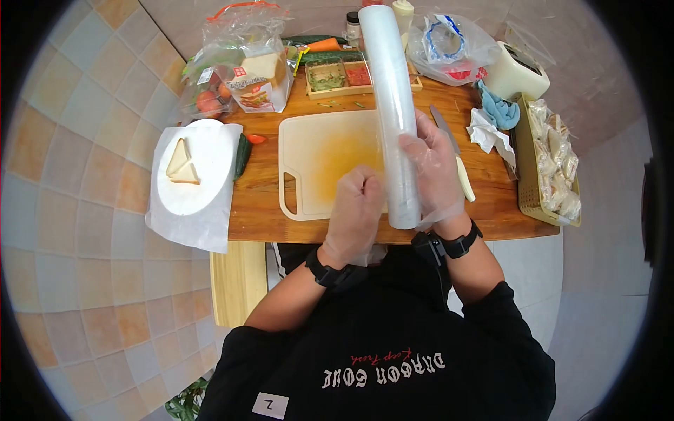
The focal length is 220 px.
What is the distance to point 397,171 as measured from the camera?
0.264 meters

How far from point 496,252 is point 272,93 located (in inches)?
56.18

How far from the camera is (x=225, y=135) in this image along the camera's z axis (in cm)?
45.2

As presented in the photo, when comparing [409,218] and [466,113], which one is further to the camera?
[466,113]

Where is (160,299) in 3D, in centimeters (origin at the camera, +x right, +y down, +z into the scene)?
(-58.5, 30.4, 53.6)

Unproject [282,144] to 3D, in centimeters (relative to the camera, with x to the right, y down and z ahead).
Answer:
(-10.3, -15.0, 45.7)

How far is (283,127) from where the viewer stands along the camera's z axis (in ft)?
1.515

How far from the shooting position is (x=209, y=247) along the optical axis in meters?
0.437

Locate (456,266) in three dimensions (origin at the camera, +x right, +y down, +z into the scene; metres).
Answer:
(0.212, 0.091, 0.307)

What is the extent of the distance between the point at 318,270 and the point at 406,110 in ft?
0.834

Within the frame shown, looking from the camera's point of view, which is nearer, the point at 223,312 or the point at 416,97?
the point at 416,97

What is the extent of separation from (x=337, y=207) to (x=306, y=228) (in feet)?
0.468

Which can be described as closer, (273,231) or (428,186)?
(428,186)

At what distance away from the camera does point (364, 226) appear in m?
0.278

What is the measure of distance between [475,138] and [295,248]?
0.547 metres

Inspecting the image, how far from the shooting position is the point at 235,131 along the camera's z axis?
449 mm

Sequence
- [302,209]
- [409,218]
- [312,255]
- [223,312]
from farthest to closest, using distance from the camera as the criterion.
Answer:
[223,312]
[302,209]
[312,255]
[409,218]

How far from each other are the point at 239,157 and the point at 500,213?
625 millimetres

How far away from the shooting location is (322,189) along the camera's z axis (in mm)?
432

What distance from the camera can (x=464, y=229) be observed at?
0.262 meters

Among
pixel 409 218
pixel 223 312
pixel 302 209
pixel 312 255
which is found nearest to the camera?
pixel 409 218

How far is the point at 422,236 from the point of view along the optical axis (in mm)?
307

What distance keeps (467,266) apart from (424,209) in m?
0.136
